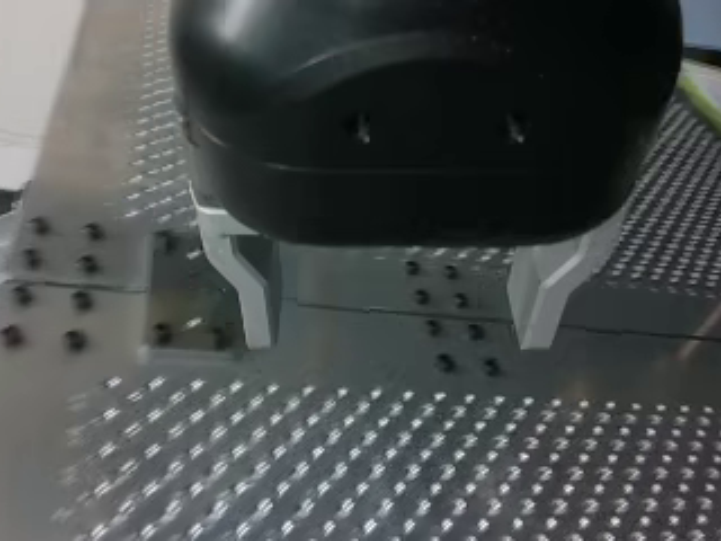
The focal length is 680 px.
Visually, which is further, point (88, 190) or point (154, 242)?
point (88, 190)

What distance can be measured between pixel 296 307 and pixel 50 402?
0.151m

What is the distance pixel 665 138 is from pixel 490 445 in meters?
0.606

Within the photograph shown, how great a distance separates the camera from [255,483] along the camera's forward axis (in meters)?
0.319

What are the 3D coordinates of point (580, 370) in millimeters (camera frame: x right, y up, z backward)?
(145, -67, -455)

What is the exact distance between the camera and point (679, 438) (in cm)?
43.1

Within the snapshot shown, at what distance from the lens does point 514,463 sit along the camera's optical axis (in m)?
0.376

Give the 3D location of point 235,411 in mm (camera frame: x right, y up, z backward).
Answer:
(-64, -72, -347)

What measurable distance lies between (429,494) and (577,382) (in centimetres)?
15.3

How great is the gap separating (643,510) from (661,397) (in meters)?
0.104

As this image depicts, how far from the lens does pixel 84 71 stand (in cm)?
56.2

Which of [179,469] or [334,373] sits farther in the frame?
[334,373]

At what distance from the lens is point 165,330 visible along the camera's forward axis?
0.367m

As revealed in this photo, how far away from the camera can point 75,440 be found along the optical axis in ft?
1.013

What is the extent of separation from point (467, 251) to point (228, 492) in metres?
0.282

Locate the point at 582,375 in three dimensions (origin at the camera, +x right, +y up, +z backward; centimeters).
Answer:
(14.6, -6.9, -45.1)

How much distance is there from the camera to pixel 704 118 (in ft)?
3.114

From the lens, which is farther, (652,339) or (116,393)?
(652,339)

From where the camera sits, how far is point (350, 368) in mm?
394

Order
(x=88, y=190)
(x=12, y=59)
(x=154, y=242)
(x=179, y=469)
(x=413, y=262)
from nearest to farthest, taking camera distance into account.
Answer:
1. (x=179, y=469)
2. (x=154, y=242)
3. (x=88, y=190)
4. (x=413, y=262)
5. (x=12, y=59)

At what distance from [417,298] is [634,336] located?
16.8 centimetres

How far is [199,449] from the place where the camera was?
0.324 m

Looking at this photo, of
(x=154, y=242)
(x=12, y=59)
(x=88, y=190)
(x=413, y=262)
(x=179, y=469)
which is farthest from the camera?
(x=12, y=59)
